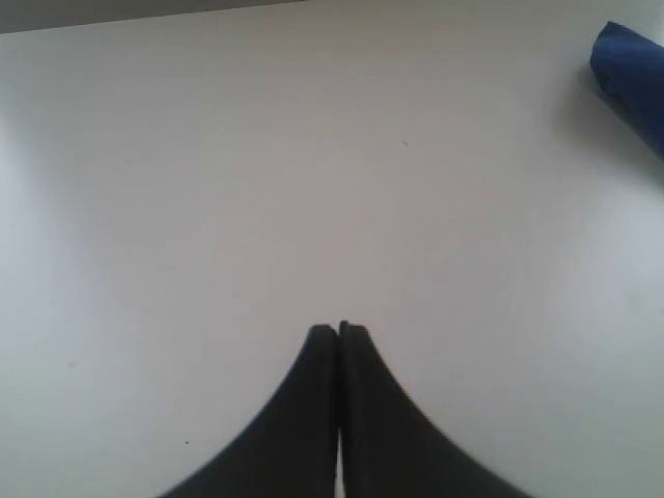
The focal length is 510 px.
Estimate how much forward motion is left before the fingertips draw level with the blue towel near 631,71.
335 millimeters
how far should the hand go to the side and up or down to be in front of the blue towel near 631,71
right: 243 millimeters / up: 43 millimeters
